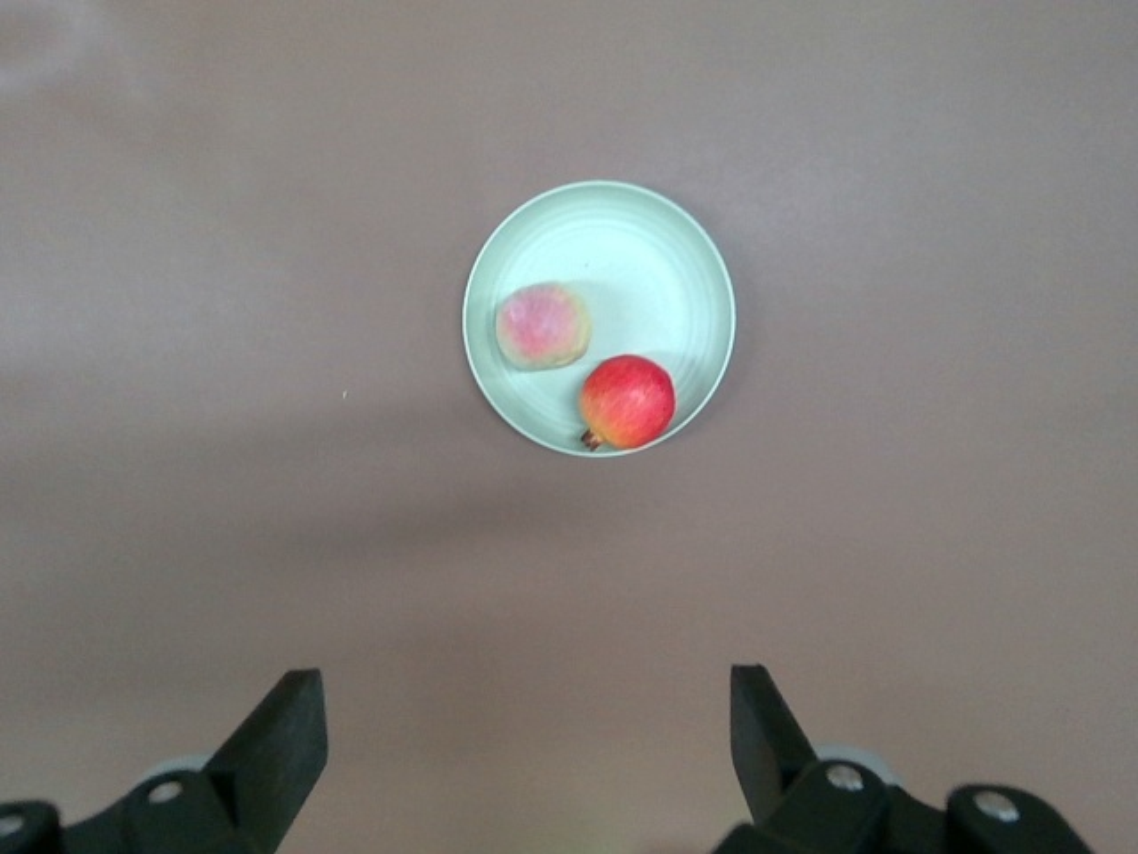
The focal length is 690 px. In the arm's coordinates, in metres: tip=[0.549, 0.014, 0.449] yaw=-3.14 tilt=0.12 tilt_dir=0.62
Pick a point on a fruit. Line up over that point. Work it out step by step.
Fruit: at (626, 401)
Spot straight below the gripper: (602, 415)
Gap right in the picture ≈ 0.019 m
Gap up in the picture ≈ 0.012 m
Picture right, in the arm's axes = (cos(yaw), sin(yaw)) = (cos(-3.14), sin(-3.14)) = (-1.000, -0.002)
Picture up, in the arm's axes = (-sin(yaw), cos(yaw)) = (0.002, -1.000)
Move = gap right × picture right + gap up × picture up = 0.019 × (-1.000, -0.002) + 0.012 × (0.002, -1.000) = (-0.019, -0.012) m
Target = tip + move = (0.549, 0.014) + (-0.019, -0.012) = (0.530, 0.002) m
Length of the move = √((-0.019)² + (-0.012)²) = 0.022 m
Already lined up (within 0.02 m)? 0.022 ≥ 0.02, so no
